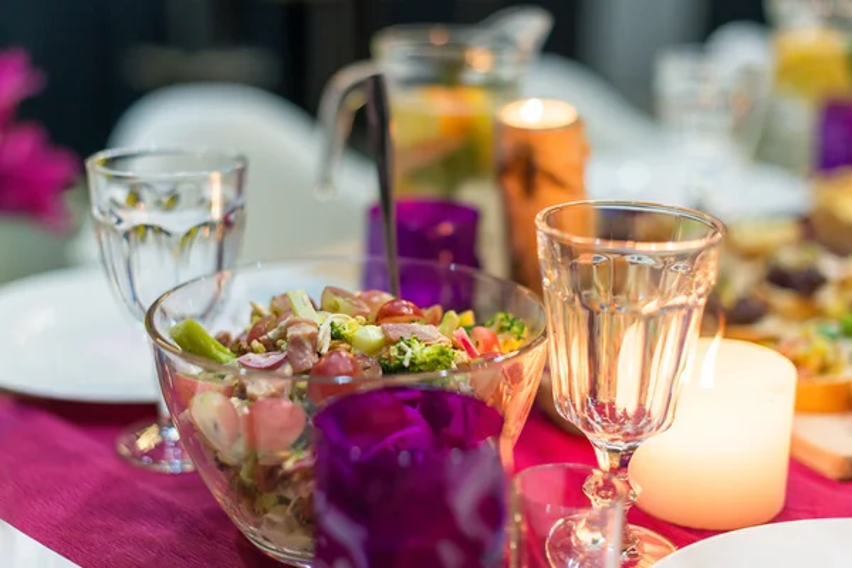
> Tell me how far into the scene the purple votive glass near x=426, y=243 sits, measured from the camera. [cm] Number only.
94.4
> What is the distance between the camera and the broccoli floret near x=416, y=357, in cm? Number only.
71.0
> For this photo, is the spot at x=459, y=293 or the glass pitcher near x=438, y=97 closer to the camera?
spot at x=459, y=293
